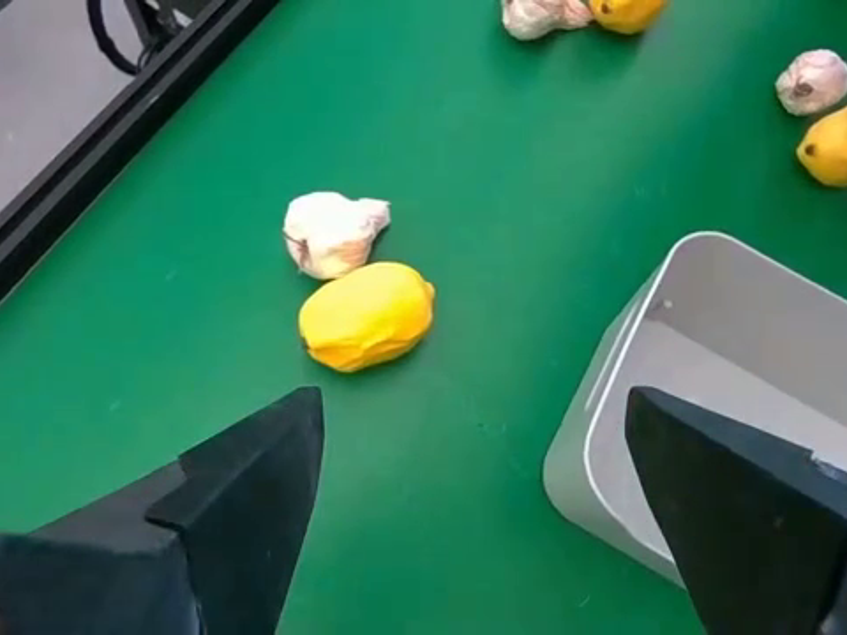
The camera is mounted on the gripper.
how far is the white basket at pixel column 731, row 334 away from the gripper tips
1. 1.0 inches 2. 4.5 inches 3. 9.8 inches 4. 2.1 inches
3.
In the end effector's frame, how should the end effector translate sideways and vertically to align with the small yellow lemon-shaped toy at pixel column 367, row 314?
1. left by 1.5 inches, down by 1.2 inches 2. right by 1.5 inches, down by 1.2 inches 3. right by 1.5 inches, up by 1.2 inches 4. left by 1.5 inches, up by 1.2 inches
1.
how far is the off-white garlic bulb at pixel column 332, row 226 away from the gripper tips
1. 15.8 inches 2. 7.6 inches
2.
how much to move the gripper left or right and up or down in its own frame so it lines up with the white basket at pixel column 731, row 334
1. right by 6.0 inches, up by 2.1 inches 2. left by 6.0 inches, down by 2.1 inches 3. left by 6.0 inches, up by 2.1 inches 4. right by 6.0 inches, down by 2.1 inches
4.
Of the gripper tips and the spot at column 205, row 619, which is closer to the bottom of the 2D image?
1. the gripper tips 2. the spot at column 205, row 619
2.
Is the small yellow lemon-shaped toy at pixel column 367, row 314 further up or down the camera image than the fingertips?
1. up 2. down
1.
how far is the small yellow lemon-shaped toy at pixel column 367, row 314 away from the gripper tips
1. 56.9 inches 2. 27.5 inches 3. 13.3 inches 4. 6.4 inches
4.
